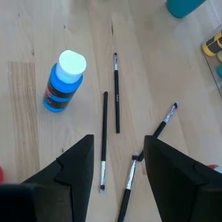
L/R of the blue white-capped bottle at pixel (63, 83) w.r.t. gripper: Left
